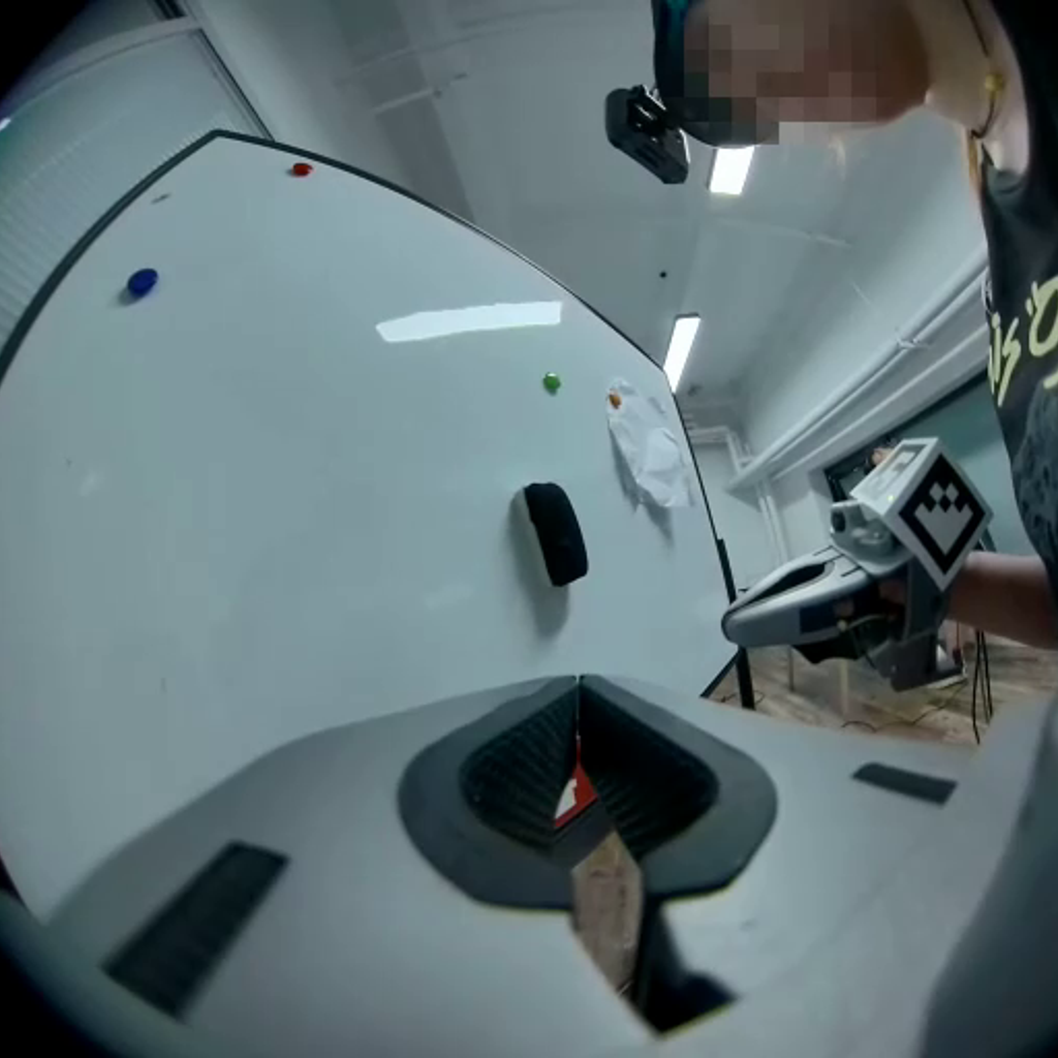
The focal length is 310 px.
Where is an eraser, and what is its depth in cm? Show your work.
Position in the image: (558, 534)
Edge pixels: (542, 484), (574, 580)
Size in the image = sqrt((574 - 542)^2 + (580 - 484)^2) = 101 px
Actual size: about 10.6 cm
Distance = focal length * actual size / size in the image = 310 * 10.6 / 101 = 32.5 cm
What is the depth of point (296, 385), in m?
0.196
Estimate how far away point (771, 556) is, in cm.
334.8
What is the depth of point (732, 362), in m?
2.889
